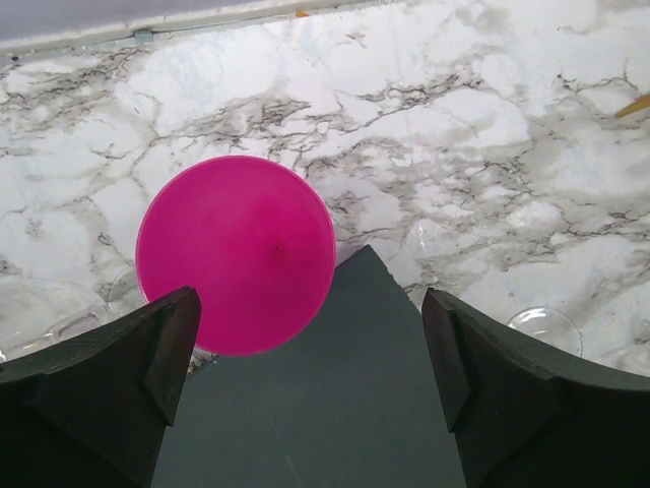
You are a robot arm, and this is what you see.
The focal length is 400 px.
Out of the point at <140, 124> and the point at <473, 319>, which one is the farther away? The point at <140, 124>
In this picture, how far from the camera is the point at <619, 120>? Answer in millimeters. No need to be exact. 323 mm
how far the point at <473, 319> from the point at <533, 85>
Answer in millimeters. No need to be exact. 293 mm
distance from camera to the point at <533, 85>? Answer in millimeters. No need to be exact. 323 mm
